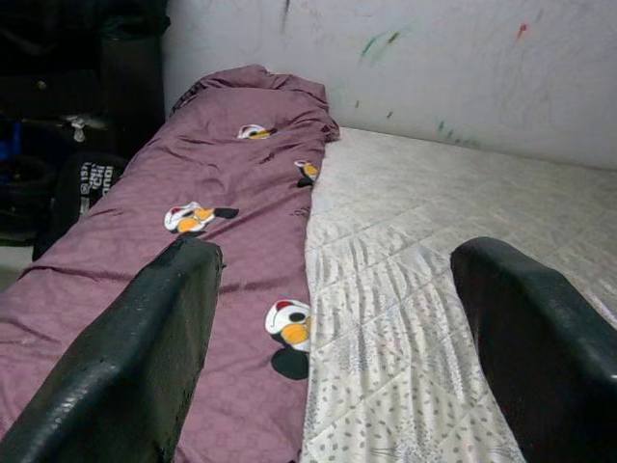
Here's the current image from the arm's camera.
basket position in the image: not in view
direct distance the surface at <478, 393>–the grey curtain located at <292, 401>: not visible
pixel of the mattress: <405, 221>
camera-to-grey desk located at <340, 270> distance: no grey desk in view
